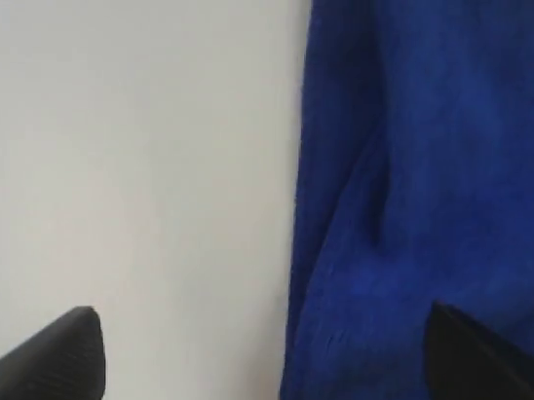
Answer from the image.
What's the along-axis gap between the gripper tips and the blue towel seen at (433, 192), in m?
0.046 metres
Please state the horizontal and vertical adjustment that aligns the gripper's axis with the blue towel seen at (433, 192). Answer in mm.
right: 55 millimetres; up: 24 millimetres
